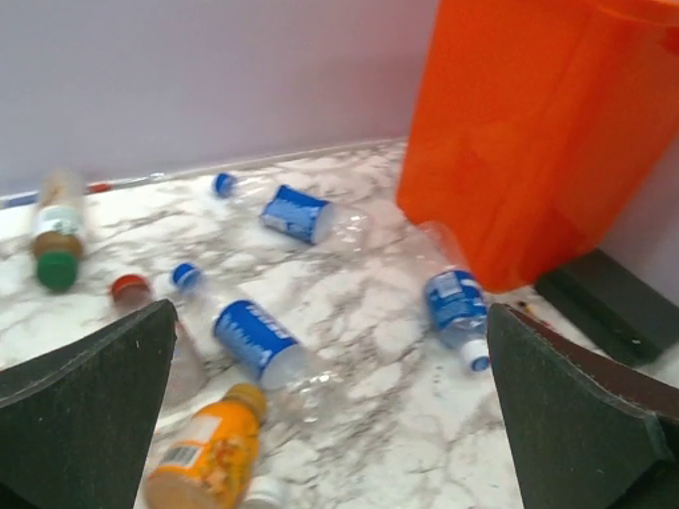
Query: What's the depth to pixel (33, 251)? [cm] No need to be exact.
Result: About 55 centimetres
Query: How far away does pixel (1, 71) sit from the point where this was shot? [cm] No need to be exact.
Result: About 58 centimetres
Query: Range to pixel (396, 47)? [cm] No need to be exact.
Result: About 85 centimetres
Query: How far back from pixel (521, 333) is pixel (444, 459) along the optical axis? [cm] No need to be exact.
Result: About 37 centimetres
